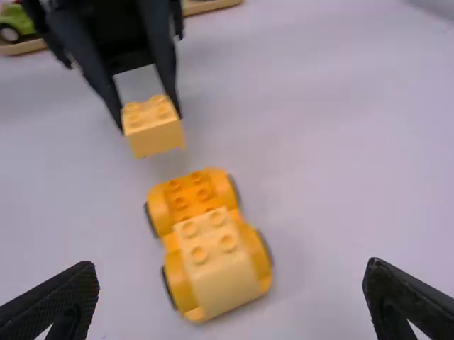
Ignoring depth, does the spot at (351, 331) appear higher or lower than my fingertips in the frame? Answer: lower
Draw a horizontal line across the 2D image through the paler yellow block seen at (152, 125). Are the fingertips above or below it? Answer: below
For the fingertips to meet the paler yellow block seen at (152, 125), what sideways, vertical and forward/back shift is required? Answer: left by 4.4 cm, up by 2.8 cm, forward by 8.4 cm
